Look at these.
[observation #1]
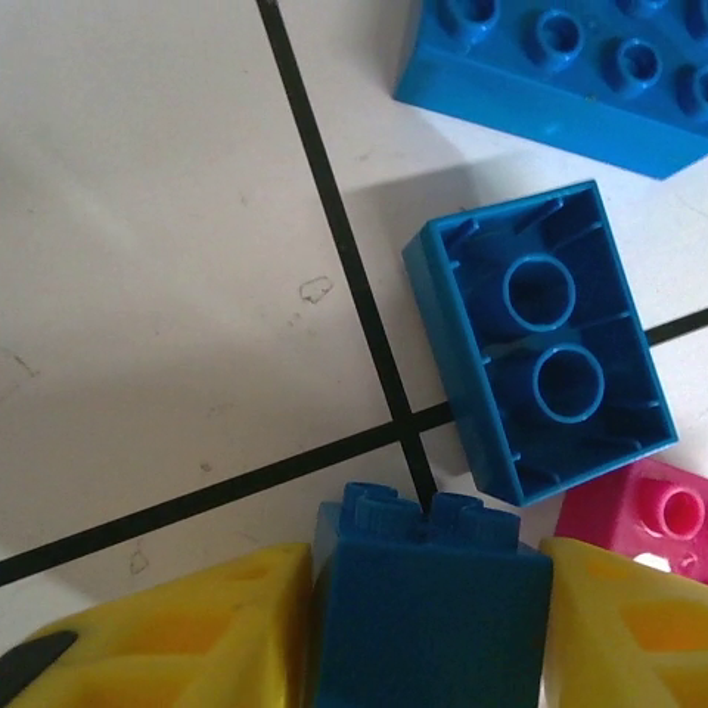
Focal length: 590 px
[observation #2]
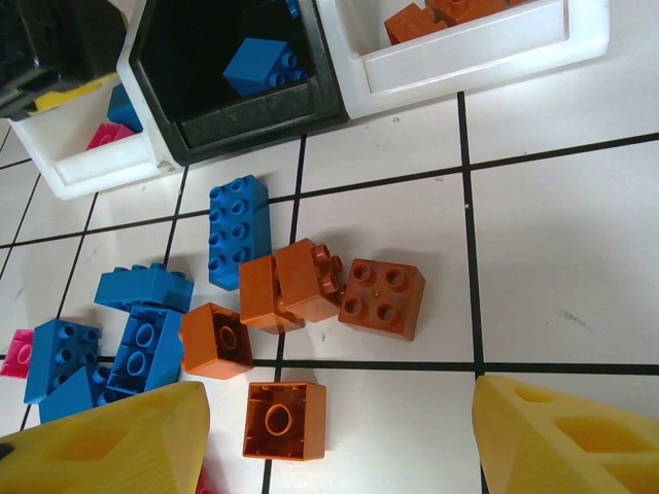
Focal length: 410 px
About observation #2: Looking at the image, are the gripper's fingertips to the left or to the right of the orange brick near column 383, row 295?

left

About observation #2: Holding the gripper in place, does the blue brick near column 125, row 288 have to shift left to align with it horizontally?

no

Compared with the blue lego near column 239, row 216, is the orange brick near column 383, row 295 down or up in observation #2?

down

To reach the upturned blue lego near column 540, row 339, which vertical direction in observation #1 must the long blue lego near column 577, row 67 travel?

down

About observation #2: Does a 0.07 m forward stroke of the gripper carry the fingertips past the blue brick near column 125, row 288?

no

